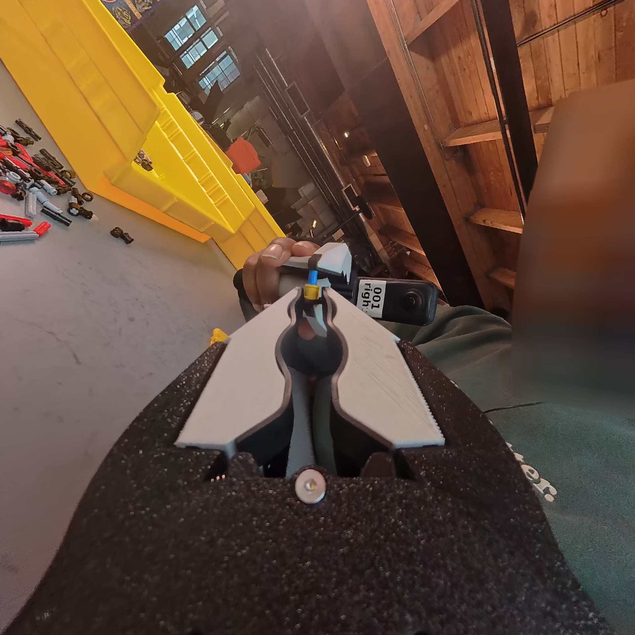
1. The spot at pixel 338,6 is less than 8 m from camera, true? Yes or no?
Yes.
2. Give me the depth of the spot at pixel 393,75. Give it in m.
About 3.29 m.
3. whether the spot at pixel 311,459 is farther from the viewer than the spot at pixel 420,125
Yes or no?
No.
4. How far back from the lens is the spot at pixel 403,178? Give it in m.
About 4.05 m.
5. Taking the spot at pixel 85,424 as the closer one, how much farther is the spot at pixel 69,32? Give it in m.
About 0.11 m.
